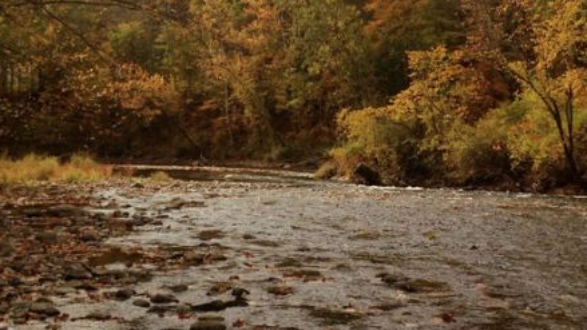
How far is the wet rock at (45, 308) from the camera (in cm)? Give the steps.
Endpoints: (28, 310), (59, 311)
Real size ≈ 39.9 cm
Size in the image = √((59 - 28)² + (311 - 310)²) = 31 px
Focal length ≈ 690 px
Depth = focal length × real size / size in the image = 690 × 39.9 / 31 = 888.1 cm
